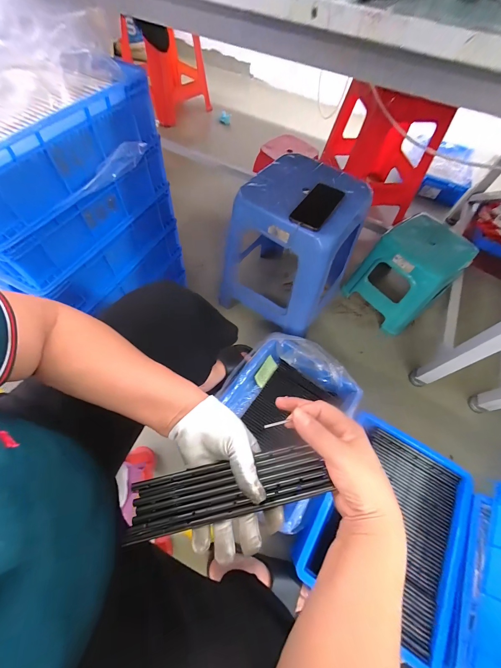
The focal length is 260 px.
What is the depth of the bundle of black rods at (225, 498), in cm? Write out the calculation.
Endpoints: (132, 517), (325, 467)
Physical span ≈ 21.2 cm
Span in pixels = √((325 − 132)² + (517 − 467)²) = 199 px
Depth = focal length × physical span ÷ span in pixels = 260 × 21.2 ÷ 199 = 27.7 cm
